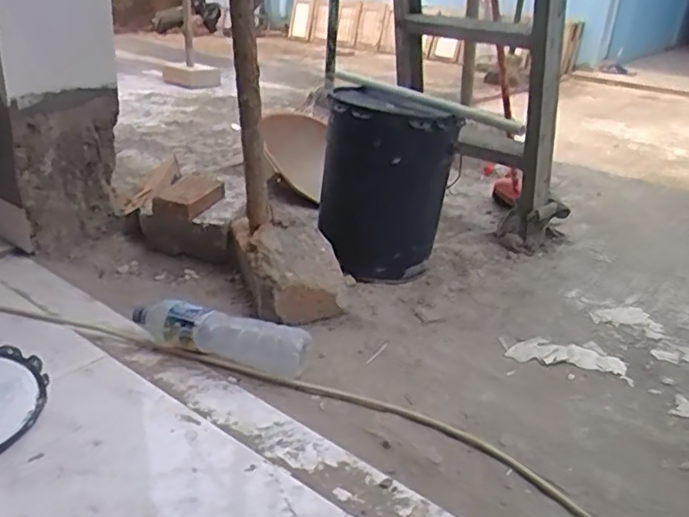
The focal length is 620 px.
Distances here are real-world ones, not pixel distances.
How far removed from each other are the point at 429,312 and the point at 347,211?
0.973ft

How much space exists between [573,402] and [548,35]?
91.5cm

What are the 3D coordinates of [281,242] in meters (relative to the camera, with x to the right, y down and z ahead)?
(-0.127, -0.032, 1.248)

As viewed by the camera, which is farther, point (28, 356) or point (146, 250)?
point (146, 250)

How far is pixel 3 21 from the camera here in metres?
1.189

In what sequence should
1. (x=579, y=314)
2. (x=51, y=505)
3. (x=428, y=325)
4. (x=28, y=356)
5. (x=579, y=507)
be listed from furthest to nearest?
1. (x=579, y=314)
2. (x=428, y=325)
3. (x=28, y=356)
4. (x=579, y=507)
5. (x=51, y=505)

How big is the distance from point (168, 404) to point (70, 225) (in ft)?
2.208

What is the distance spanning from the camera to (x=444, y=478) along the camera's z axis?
83.8cm

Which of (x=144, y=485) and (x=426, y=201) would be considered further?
(x=426, y=201)

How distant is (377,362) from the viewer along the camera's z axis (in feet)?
3.625

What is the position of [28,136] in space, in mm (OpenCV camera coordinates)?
(-643, -249, 1256)

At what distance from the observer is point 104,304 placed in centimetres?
119.7

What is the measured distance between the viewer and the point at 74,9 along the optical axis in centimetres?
131.9

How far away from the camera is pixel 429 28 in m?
1.600

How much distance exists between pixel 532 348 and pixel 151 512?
2.407 ft

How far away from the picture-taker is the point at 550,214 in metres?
1.537

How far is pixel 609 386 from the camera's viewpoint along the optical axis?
41.55 inches

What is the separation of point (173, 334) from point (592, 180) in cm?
164.8

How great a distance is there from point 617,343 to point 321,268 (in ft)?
1.940

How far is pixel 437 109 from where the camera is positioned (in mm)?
1295

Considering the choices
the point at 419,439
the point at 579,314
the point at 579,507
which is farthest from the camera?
the point at 579,314

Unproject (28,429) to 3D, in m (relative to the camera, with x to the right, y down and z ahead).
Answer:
(-0.428, 0.231, 0.833)

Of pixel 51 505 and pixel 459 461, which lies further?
pixel 459 461
